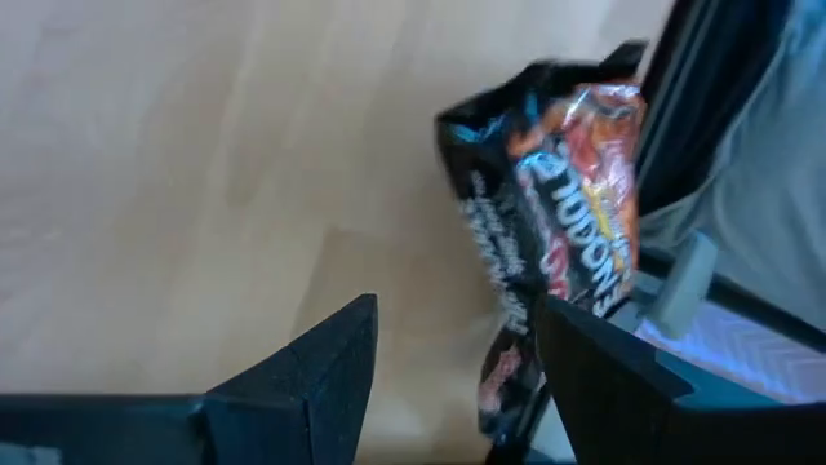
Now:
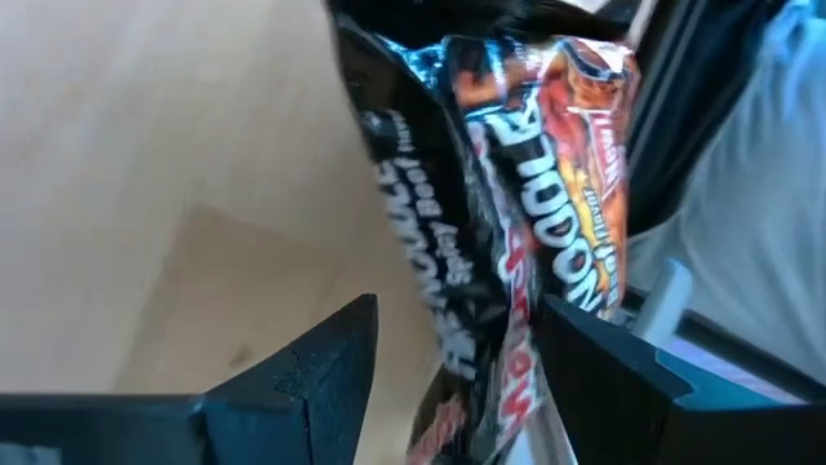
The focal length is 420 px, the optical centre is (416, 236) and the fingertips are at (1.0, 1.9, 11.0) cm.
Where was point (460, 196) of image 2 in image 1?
[515, 220]
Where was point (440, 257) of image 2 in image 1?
[503, 256]
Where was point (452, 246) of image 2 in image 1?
[510, 249]
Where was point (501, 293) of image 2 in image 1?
[542, 281]
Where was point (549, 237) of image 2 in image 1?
[577, 238]
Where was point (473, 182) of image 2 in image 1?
[522, 209]
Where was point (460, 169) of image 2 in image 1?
[514, 202]
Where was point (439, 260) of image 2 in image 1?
[502, 258]
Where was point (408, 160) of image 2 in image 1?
[482, 199]
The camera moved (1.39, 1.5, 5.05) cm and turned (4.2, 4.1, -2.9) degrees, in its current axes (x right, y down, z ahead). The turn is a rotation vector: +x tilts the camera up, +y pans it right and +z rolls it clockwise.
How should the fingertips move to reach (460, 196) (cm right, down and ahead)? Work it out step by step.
Match in image 1: (515, 220)
Lens distortion: small
With the camera's turn undone = (515, 220) rotated by (-4.2, -4.1, 2.9) degrees = (484, 255)
Parallax in y = 255 − 196 = 59 px
Pixels from centre = 255 − 236 = 19 px
Depth = (focal length × move down − pixels from centre × move ahead) ÷ parallax = (420 × 1.5 − 19 × 5.05) ÷ 59 = (630 − 95.95) ÷ 59 = 534.05 ÷ 59 = 9.1 cm
Right of the camera = (x − centre x) × depth ÷ focal length = (460 − 416) × 9.1 ÷ 420 = 1.0 cm
Down from the camera = (y − centre y) × depth ÷ focal length = (196 − 236) × 9.1 ÷ 420 = -0.9 cm
Offset = (right, down, depth) − fingertips = (1.0, -0.9, 9.1) − (1.0, 1.9, 11.0) = (0.0, -2.8, -1.9) cm
Between the fingers? no
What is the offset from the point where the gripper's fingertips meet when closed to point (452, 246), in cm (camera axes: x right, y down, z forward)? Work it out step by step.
Match in image 1: (510, 249)
Lens distortion: small
With the camera's turn undone = (510, 249) rotated by (-4.2, -4.1, 2.9) degrees = (478, 284)
Parallax in y = 284 − 246 = 38 px
Pixels from centre = 284 − 236 = 48 px
Depth = (focal length × move down − pixels from centre × move ahead) ÷ parallax = (420 × 1.5 − 48 × 5.05) ÷ 38 = (630 − 242.4) ÷ 38 = 387.6 ÷ 38 = 10.2 cm
Right of the camera = (x − centre x) × depth ÷ focal length = (452 − 416) × 10.2 ÷ 420 = 0.9 cm
Down from the camera = (y − centre y) × depth ÷ focal length = (246 − 236) × 10.2 ÷ 420 = 0.2 cm
Offset = (right, down, depth) − fingertips = (0.9, 0.2, 10.2) − (1.0, 1.9, 11.0) = (-0.1, -1.7, -0.8) cm
Between the fingers? no
